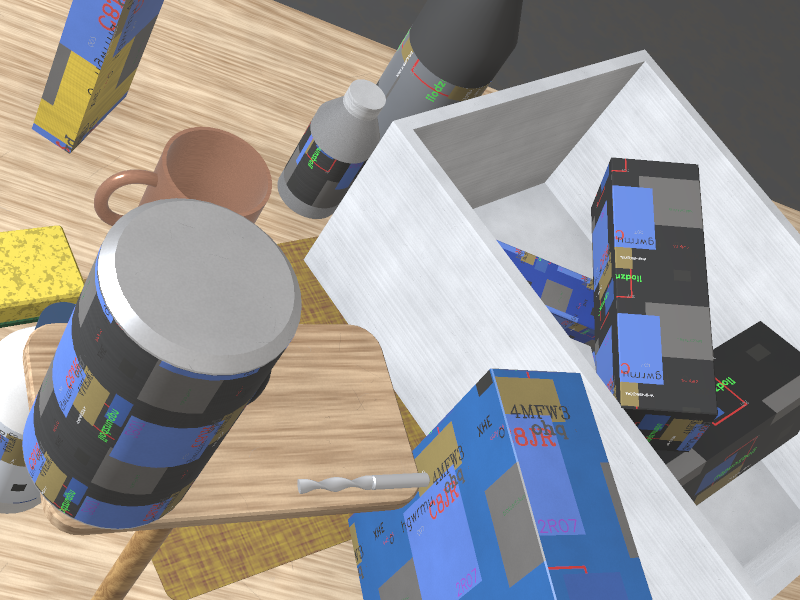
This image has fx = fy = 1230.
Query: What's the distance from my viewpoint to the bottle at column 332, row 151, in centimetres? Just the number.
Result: 95.1
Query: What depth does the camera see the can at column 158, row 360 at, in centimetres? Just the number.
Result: 36.5
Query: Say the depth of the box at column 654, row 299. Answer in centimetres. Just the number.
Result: 83.7
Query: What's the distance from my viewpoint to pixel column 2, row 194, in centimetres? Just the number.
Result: 89.3
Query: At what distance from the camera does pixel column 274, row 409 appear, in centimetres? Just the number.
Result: 51.6
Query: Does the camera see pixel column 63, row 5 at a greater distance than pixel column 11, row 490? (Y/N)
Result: Y
